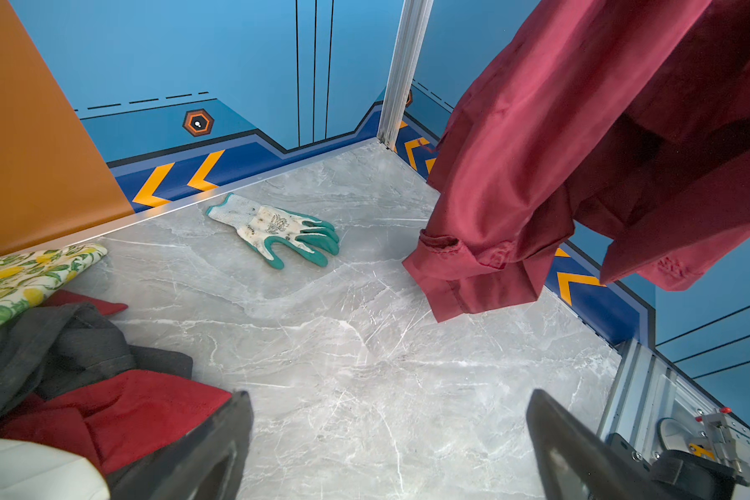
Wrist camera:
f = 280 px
I need to center on the fabric near <118, 419>. Shift left or right? Answer: Left
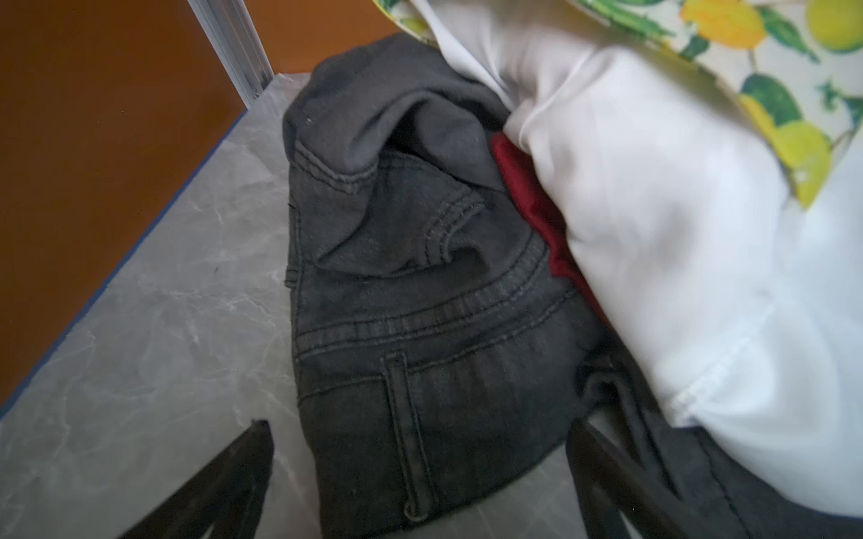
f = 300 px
I need to center on the fabric near <535, 205>. Shift left or right? Answer: Right
